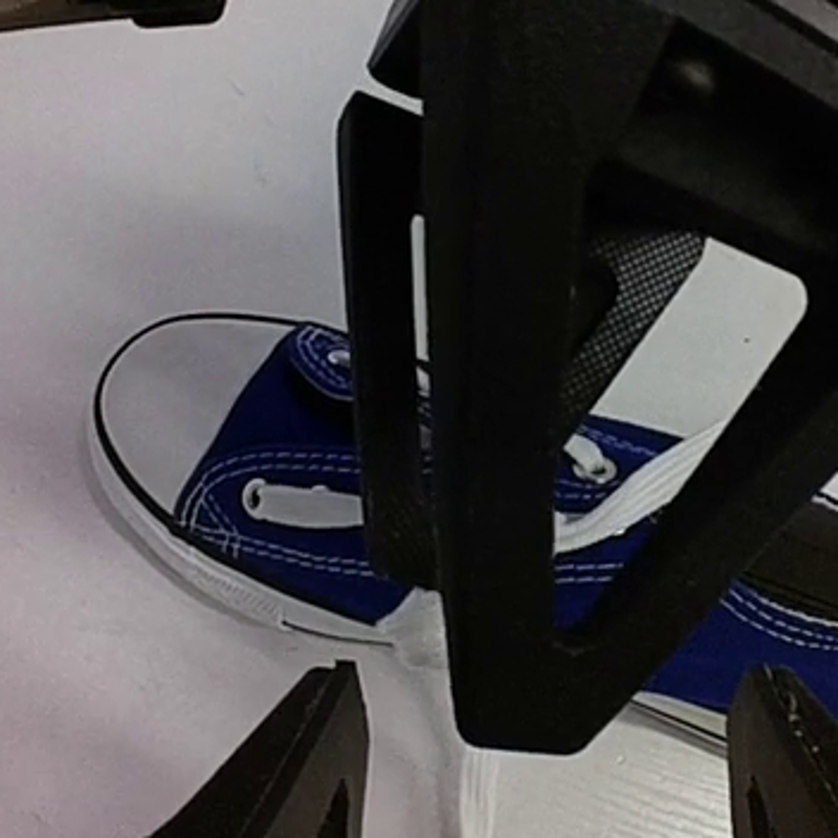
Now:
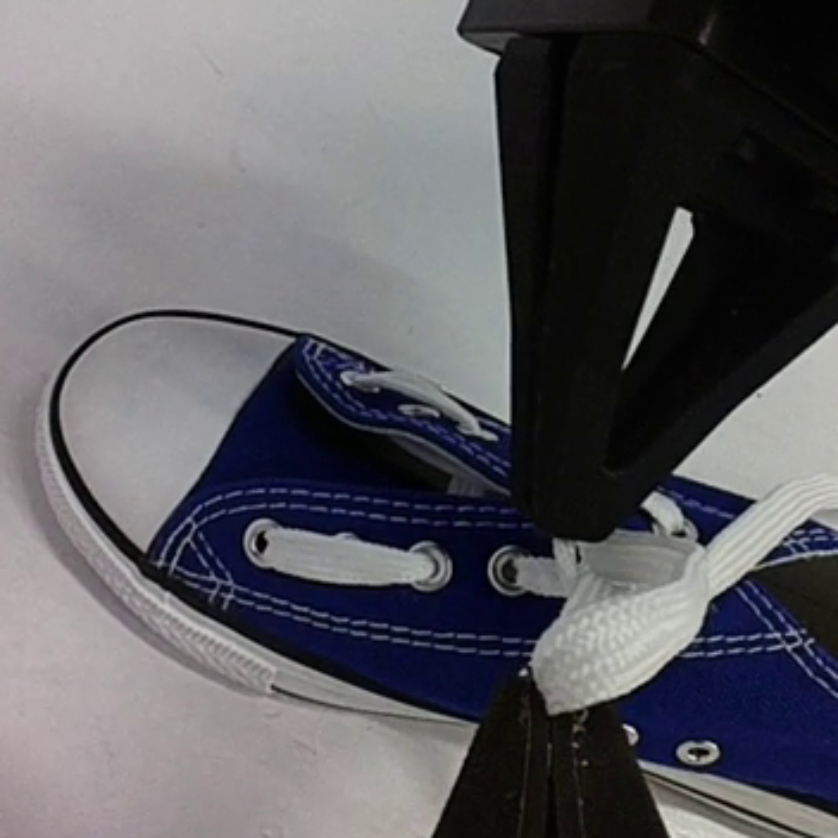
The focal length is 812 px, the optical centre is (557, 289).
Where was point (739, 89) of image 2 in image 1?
moved
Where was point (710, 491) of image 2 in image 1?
[645, 432]
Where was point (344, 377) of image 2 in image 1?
[330, 356]
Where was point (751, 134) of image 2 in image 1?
moved
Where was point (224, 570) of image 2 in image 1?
[231, 523]
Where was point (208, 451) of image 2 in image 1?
[215, 427]
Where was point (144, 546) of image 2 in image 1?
[170, 510]
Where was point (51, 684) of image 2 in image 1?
[110, 633]
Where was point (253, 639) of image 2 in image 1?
[260, 581]
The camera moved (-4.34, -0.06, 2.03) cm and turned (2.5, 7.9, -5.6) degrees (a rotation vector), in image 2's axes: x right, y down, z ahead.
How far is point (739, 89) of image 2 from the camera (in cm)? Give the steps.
Same point in image 1: it moved, so can't triangulate
Depth by eye ≈ 9.9 cm
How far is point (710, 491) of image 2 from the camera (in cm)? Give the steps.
Same point in image 1: (645, 432)
Lens distortion: small
Corrected for the turn = (645, 432) rotated by (-2.5, -7.9, 5.6) degrees = (517, 471)
Parallax in x = 517 - 710 = -193 px
Pixels from centre = 517 - 557 = -40 px
Depth = (focal length * move right - pixels from centre * move ahead) / parallax = (812 * (-4.34) - (-40) * 2.03) / (-193) = (-3524.08 - (-81.2)) / (-193) = -3442.88 / (-193) = 17.8 cm
